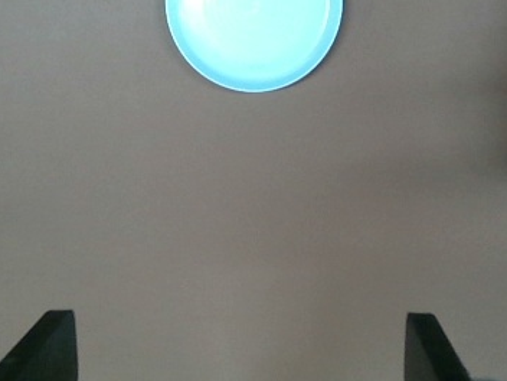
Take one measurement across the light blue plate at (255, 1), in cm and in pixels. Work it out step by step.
Physical size ≈ 18.4 cm
Opposite edges: (166, 1), (342, 1)
Size in the image = 342 − 166 = 176 px
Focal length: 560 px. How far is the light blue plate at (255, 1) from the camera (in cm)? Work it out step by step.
Distance from the camera = focal length × physical size / size in the image = 560 × 18.4 / 176 = 58.5 cm
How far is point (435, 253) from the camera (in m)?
0.639
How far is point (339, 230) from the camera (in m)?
0.639
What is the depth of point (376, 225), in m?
0.637
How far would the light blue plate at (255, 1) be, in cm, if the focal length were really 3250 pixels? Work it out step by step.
Distance from the camera = focal length × physical size / size in the image = 3250 × 18.4 / 176 = 339.8 cm
